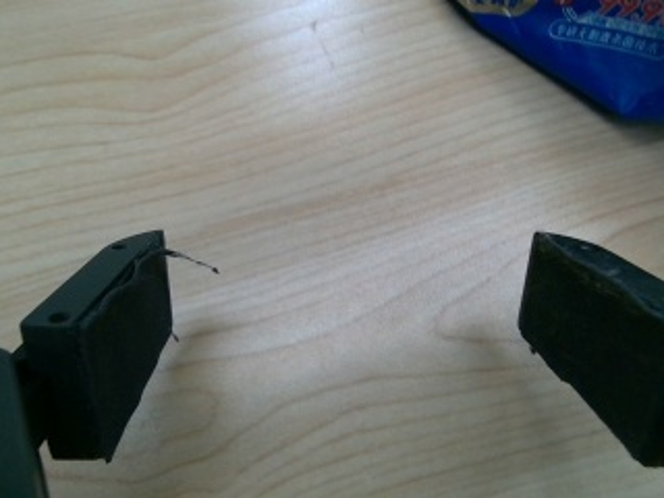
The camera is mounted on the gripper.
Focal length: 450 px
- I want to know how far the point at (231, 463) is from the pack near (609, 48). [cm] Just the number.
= 15.5
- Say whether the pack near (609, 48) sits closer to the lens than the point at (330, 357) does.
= no
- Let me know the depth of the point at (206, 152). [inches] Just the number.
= 5.3
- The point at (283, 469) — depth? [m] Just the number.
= 0.096
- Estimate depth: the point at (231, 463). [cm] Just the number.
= 9.7
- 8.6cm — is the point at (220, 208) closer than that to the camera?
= no
